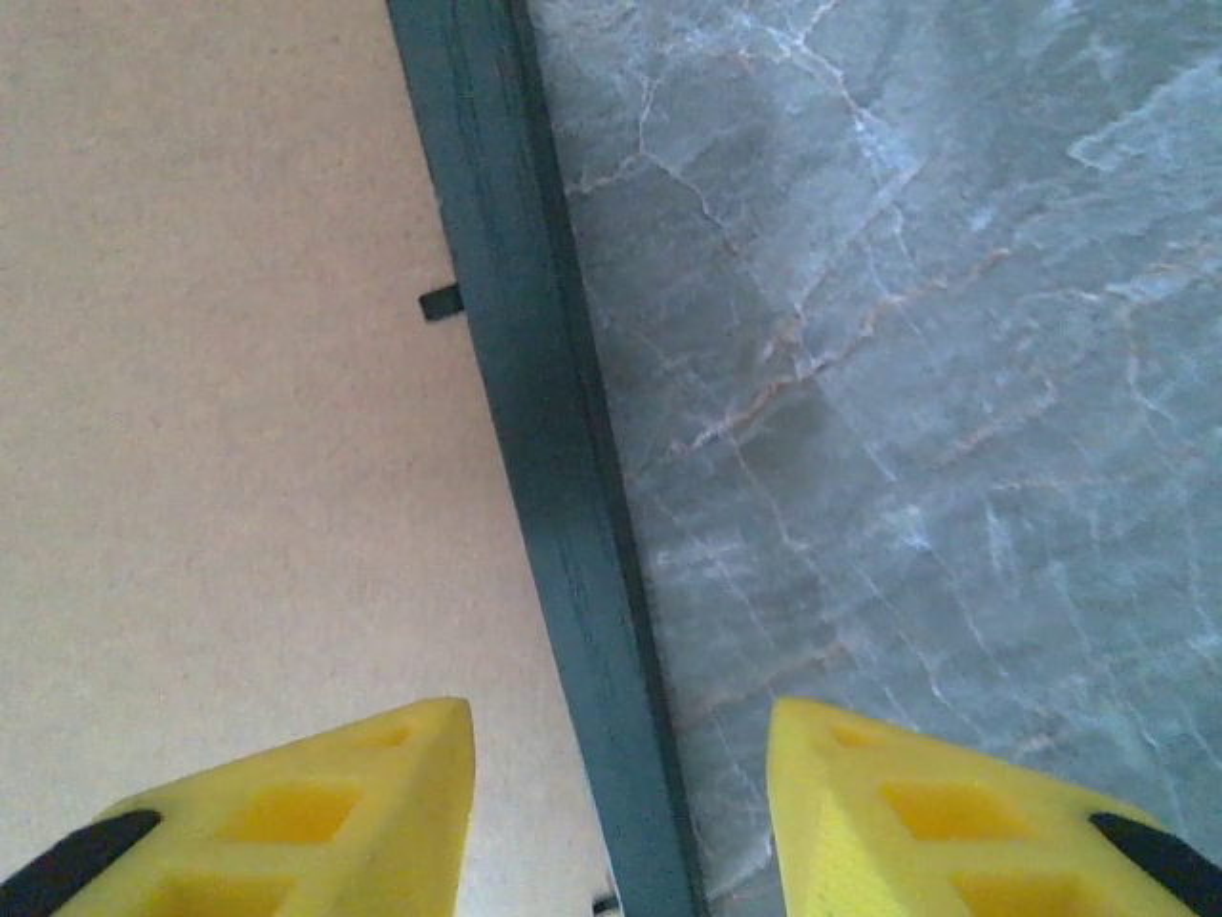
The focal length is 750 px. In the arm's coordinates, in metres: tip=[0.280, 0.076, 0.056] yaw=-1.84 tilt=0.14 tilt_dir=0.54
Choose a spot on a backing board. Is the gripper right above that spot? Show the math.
Backing board: pixel (209, 381)
Spot straight below the gripper: (636, 623)
Offset right in the image ~ -0.074 m
Offset up in the image ~ 0.034 m
Image right, in the arm's axes = (cos(yaw), sin(yaw)) = (cos(-1.84), sin(-1.84)) = (-0.266, -0.964)
Image up, in the arm's axes = (-sin(yaw), cos(yaw)) = (0.964, -0.266)
Move = offset right * image right + offset up * image up = -0.074 * (-0.266, -0.964) + 0.034 * (0.964, -0.266) = (0.052, 0.062) m
New position = tip + move = (0.280, 0.076) + (0.052, 0.062) = (0.332, 0.138) m
Distance to move = sqrt(0.052**2 + 0.062**2) = 0.081 m
Lined up (within 0.02 m)? 0.081 >= 0.02, so no
